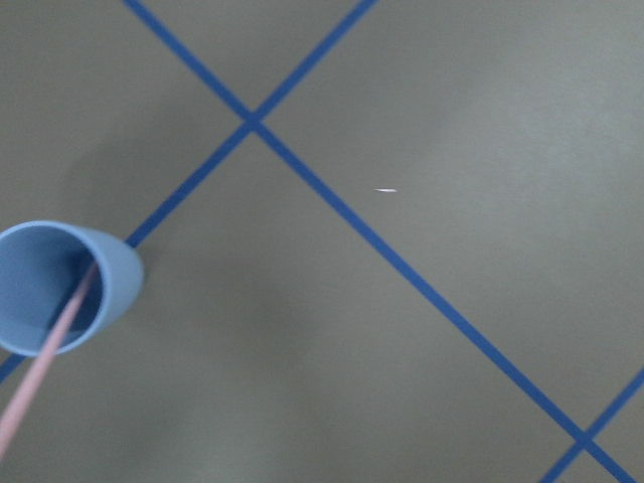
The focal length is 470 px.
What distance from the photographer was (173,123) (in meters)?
0.38

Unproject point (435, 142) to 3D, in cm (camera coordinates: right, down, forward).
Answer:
(9.4, -8.2, 39.0)

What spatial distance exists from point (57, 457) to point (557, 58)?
0.53m

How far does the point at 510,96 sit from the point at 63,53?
36.9 centimetres

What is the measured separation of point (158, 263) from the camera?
37.7 cm

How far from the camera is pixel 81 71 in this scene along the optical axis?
374 millimetres

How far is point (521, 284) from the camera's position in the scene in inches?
15.55

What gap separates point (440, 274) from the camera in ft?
1.28

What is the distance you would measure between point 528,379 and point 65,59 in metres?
0.47

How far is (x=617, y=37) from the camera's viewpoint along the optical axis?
0.40 meters

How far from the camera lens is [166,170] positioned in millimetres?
378

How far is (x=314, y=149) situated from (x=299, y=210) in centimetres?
5.2

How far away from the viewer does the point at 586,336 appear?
39.9 cm

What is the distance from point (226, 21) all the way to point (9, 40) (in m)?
0.17

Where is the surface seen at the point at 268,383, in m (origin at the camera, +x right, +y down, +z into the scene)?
(-0.045, 0.118, 0.382)

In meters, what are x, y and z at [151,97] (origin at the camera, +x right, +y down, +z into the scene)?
(-0.139, -0.116, 0.377)

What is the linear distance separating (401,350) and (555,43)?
0.29m

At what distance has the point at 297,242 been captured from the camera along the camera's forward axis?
38.4 centimetres
